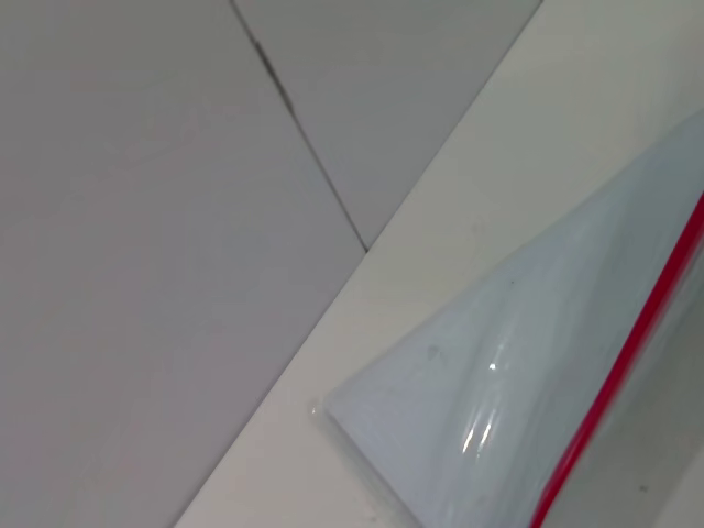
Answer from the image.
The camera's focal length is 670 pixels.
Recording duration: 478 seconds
Question: What's the camera depth reading for the spot at pixel 196,53, in metres?
Answer: It's 0.297m away.

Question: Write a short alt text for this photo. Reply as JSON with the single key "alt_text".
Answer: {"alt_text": "A clear plastic item with a red strip lying on a pale surface beside grey panels"}

Question: What distance is the bag at 517,385 from the camera at, in metres?
Answer: Around 0.392m.

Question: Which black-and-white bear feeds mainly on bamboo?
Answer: The giant panda

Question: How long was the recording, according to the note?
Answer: The recording lasted 478 seconds.

Question: Could you work out the distance between the spot at pixel 248,494 and the bag at 517,385, in metres?
Answer: About 0.175m, straight-line.

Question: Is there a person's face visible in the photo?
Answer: No, there isn't.

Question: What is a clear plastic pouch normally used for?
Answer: Holding and protecting items

